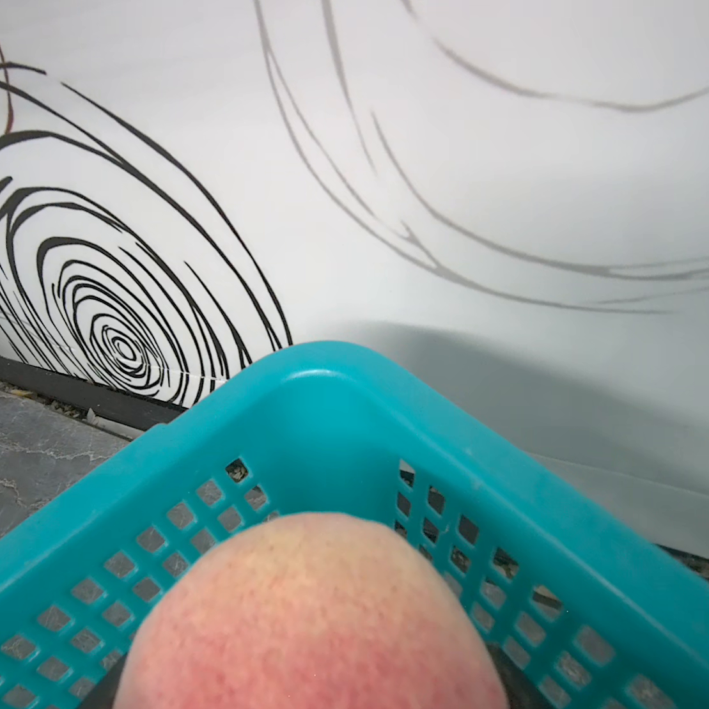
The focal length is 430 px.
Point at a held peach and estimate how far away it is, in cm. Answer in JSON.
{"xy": [311, 635], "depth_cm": 6.3}
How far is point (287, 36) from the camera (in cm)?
13.9
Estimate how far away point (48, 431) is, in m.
0.311
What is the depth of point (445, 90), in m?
0.131
